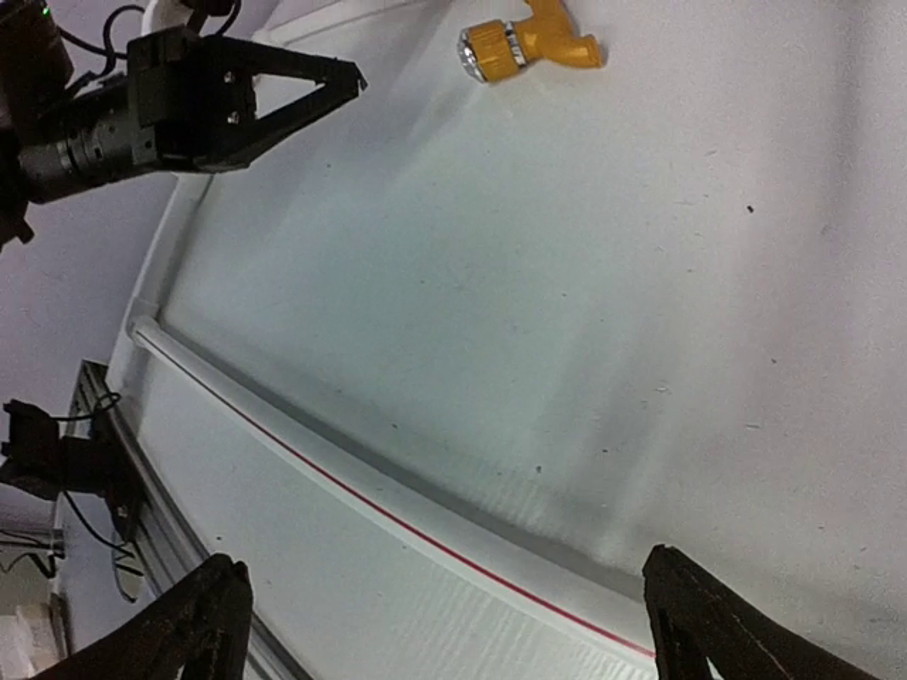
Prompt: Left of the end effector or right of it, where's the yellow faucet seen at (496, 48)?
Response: Right.

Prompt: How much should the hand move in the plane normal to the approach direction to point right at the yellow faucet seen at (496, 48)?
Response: Right: 31mm, up: 130mm.

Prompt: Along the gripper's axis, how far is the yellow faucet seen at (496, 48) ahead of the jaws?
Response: 250mm.

